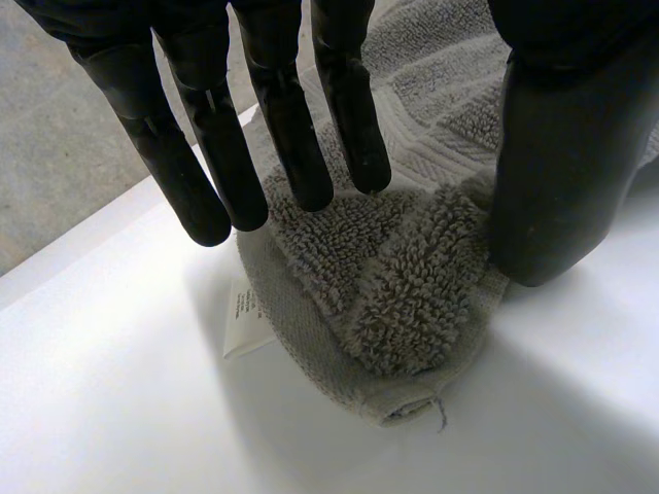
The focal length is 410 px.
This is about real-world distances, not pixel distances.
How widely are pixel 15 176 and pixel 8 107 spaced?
2.79 inches

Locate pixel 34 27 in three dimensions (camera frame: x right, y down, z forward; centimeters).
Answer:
(-29.6, -22.3, 40.1)

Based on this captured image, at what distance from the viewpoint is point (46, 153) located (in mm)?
439

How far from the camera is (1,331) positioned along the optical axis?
10.46 inches

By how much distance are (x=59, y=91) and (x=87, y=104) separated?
27 mm

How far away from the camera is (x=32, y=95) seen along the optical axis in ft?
1.367

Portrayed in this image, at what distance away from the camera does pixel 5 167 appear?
427 millimetres

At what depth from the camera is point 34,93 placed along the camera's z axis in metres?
0.417

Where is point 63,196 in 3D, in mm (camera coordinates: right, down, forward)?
(-306, -62, 458)

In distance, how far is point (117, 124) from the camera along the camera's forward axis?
45.9 centimetres

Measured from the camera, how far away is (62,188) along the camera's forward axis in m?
0.456

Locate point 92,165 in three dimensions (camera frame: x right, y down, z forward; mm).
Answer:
(-274, -98, 461)

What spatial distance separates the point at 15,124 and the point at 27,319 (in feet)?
0.886

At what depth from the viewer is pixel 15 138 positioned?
1.386ft

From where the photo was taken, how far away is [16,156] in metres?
0.428
